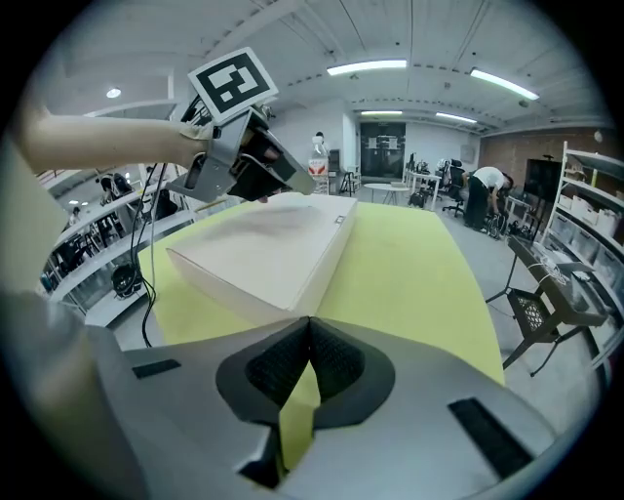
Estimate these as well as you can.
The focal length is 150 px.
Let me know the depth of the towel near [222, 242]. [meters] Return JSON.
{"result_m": null}

